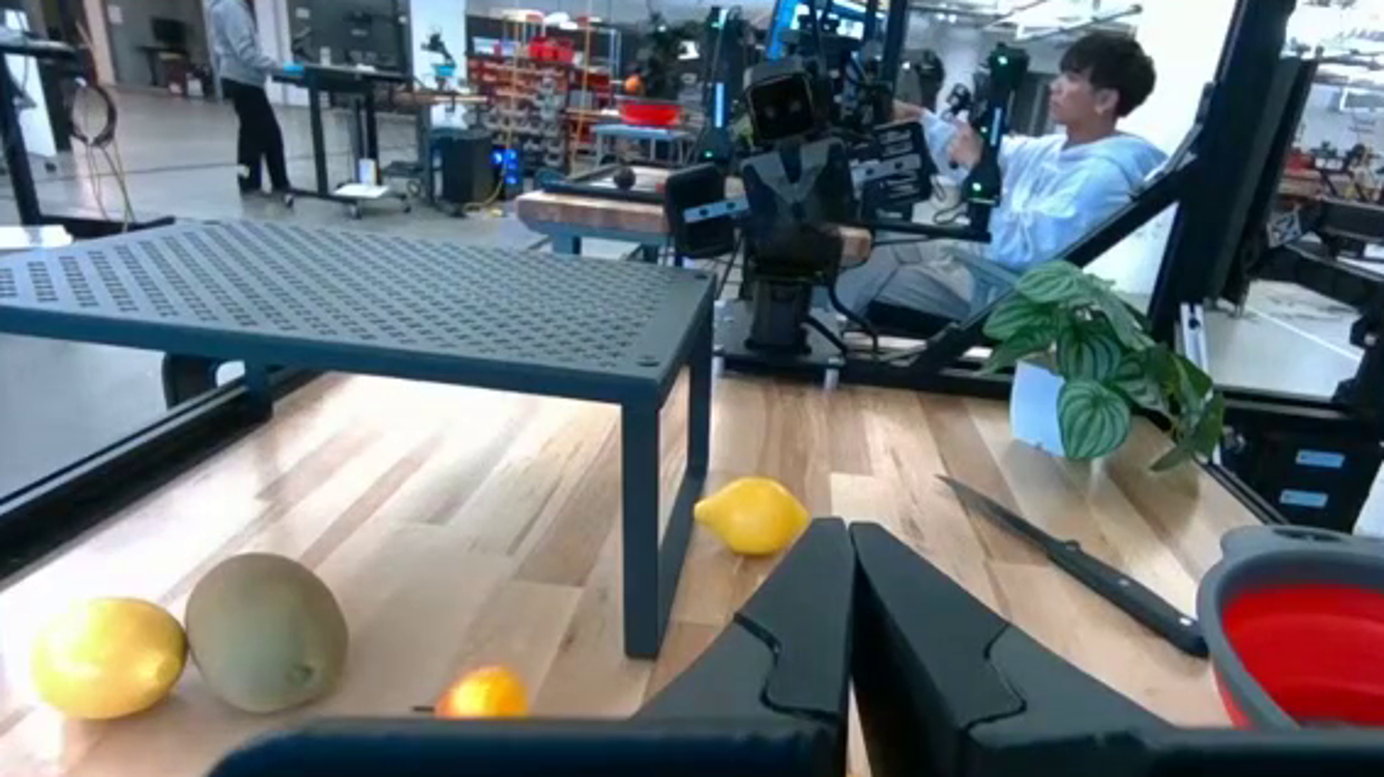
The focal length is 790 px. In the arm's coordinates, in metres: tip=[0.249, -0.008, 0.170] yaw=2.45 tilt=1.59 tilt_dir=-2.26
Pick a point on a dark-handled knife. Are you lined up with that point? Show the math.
Dark-handled knife: at (1172, 624)
Where the gripper would land if it went straight down: below the image
Offset right in the image ≈ 0.237 m
Offset up in the image ≈ 0.302 m
Image right, in the arm's axes = (cos(yaw), sin(yaw)) = (cos(2.45), sin(2.45)) = (-0.770, 0.638)
Image up, in the arm's axes = (-sin(yaw), cos(yaw)) = (-0.638, -0.770)
Move = offset right × image right + offset up × image up = 0.237 × (-0.770, 0.638) + 0.302 × (-0.638, -0.770) = (-0.375, -0.081) m
New position = tip + move = (0.249, -0.008) + (-0.375, -0.081) = (-0.126, -0.089) m
Distance to move = √((-0.375)² + (-0.081)²) = 0.384 m
Lined up (within 0.02 m)? 0.384 ≥ 0.02, so no
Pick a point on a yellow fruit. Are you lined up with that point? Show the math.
Yellow fruit: at (113, 646)
Where the gripper would land if it went straight down: below the image
Offset right in the image ≈ -0.261 m
Offset up in the image ≈ 0.169 m
Image right, in the arm's axes = (cos(yaw), sin(yaw)) = (cos(2.45), sin(2.45)) = (-0.770, 0.638)
Image up, in the arm's axes = (-sin(yaw), cos(yaw)) = (-0.638, -0.770)
Move = offset right × image right + offset up × image up = -0.261 × (-0.770, 0.638) + 0.169 × (-0.638, -0.770) = (0.093, -0.297) m
New position = tip + move = (0.249, -0.008) + (0.093, -0.297) = (0.342, -0.305) m
Distance to move = √(0.093² + (-0.297)²) = 0.311 m
Lined up (within 0.02 m)? 0.311 ≥ 0.02, so no
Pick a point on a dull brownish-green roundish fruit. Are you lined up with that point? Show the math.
Dull brownish-green roundish fruit: at (265, 614)
Where the gripper would land if it went straight down: below the image
Offset right in the image ≈ -0.213 m
Offset up in the image ≈ 0.192 m
Image right, in the arm's axes = (cos(yaw), sin(yaw)) = (cos(2.45), sin(2.45)) = (-0.770, 0.638)
Image up, in the arm's axes = (-sin(yaw), cos(yaw)) = (-0.638, -0.770)
Move = offset right × image right + offset up × image up = -0.213 × (-0.770, 0.638) + 0.192 × (-0.638, -0.770) = (0.042, -0.284) m
New position = tip + move = (0.249, -0.008) + (0.042, -0.284) = (0.291, -0.292) m
Distance to move = √(0.042² + (-0.284)²) = 0.287 m
Lined up (within 0.02 m)? 0.287 ≥ 0.02, so no
